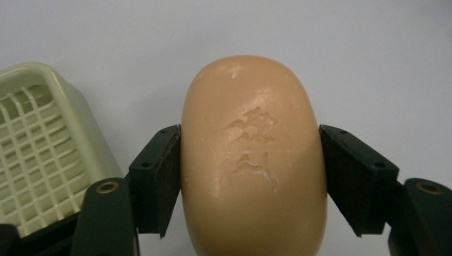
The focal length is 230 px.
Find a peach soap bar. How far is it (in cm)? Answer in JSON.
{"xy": [253, 181], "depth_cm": 7.6}
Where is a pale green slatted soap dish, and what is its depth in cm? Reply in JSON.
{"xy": [57, 158], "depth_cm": 14.4}
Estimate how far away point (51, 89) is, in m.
0.147
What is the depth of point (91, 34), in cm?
20.3
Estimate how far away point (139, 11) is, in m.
0.216
